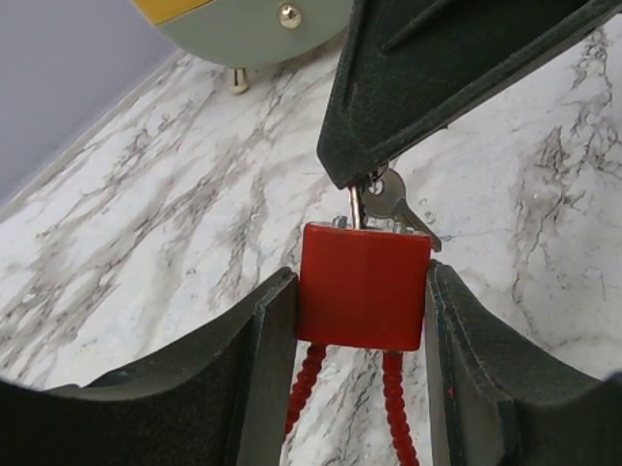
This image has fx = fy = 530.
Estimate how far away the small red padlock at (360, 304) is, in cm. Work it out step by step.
Actual size ≈ 3.0 cm
Endpoints: (356, 346), (368, 230)
Apparent size = √((368 − 356)² + (346 − 230)²) = 117 px
Distance = focal length × actual size ÷ apparent size = 530 × 3.0 ÷ 117 = 13.6 cm
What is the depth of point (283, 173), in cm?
41.0
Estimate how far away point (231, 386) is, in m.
0.078
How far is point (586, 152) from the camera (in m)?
0.320
